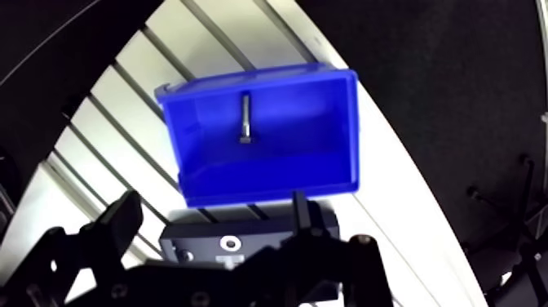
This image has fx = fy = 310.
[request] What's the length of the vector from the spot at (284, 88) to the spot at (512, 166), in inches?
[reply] 65.0 in
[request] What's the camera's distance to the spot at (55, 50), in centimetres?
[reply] 108.7 cm
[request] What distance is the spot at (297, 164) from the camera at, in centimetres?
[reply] 30.4 cm
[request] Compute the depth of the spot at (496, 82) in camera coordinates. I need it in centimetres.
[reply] 114.6 cm
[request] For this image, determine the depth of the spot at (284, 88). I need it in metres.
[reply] 0.291 m
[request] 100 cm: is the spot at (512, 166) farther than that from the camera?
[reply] yep
